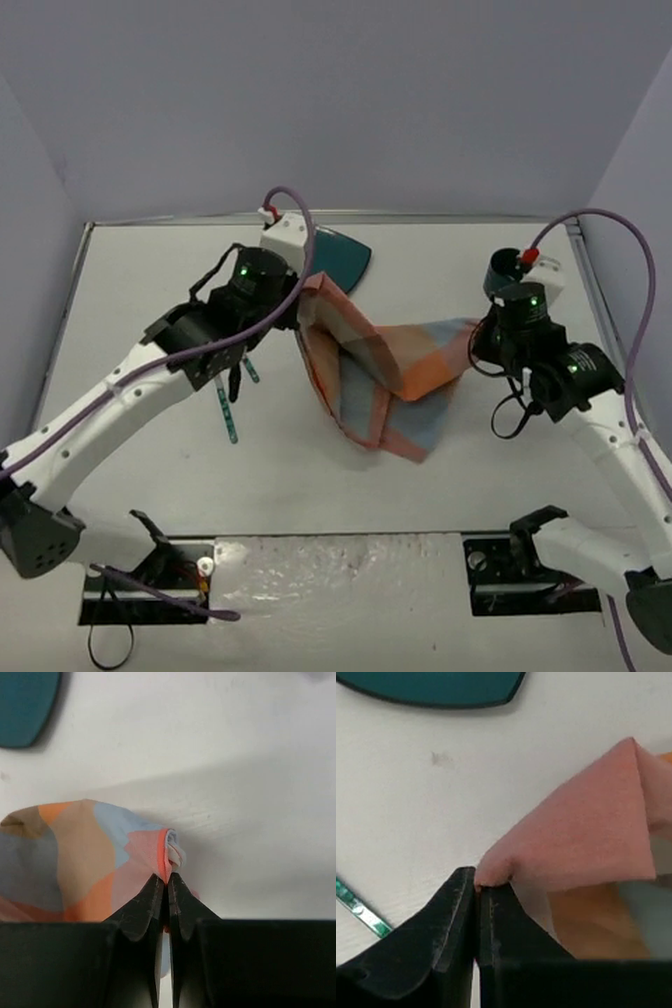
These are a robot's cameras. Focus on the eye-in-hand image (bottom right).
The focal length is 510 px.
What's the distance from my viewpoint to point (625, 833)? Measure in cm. 14.1 centimetres
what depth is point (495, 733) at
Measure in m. 0.450 metres
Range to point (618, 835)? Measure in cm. 14.2 centimetres
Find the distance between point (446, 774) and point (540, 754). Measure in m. 0.085 metres
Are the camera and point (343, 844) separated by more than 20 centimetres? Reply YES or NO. YES
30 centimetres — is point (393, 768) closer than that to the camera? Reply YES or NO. NO
